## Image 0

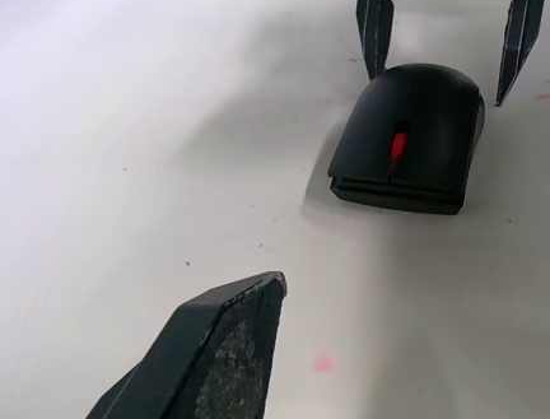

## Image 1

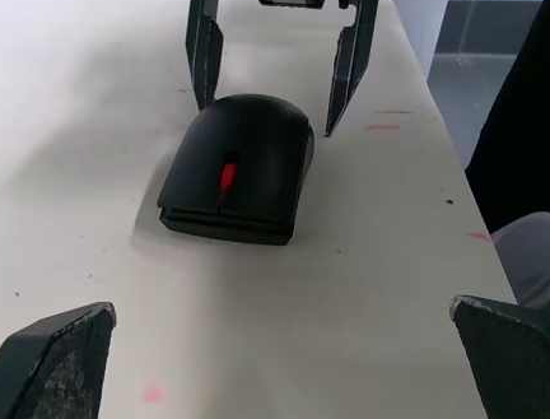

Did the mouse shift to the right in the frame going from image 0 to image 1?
No.
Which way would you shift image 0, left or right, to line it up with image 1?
Left.
